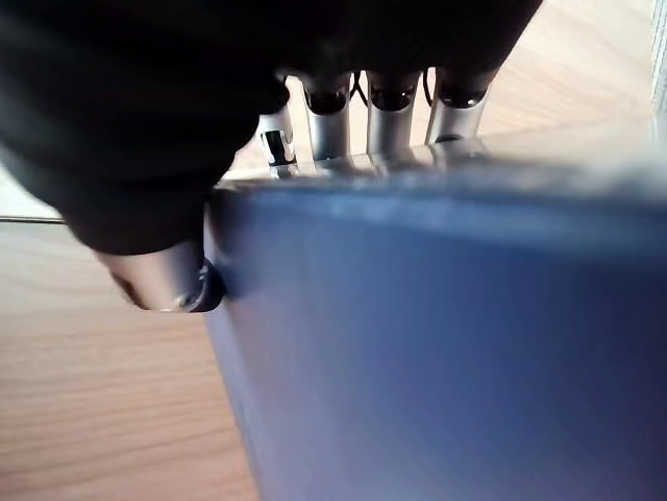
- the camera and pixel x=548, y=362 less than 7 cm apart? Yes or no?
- yes
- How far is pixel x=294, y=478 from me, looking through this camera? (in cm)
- 10.7 cm
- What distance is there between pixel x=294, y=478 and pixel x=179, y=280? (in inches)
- 2.9 in
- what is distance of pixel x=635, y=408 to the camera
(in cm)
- 3.0 cm
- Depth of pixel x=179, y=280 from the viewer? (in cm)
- 9.1 cm
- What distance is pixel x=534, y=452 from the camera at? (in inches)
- 1.5 in
